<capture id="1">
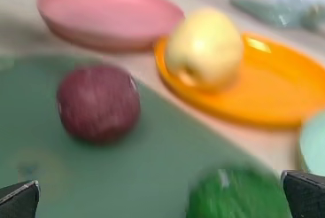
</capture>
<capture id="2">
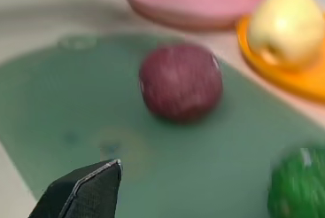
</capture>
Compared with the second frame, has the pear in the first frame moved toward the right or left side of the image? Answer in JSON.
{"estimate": "left"}

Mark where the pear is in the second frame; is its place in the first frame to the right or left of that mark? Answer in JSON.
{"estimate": "left"}

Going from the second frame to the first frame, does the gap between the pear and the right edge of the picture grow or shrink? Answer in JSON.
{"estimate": "grow"}

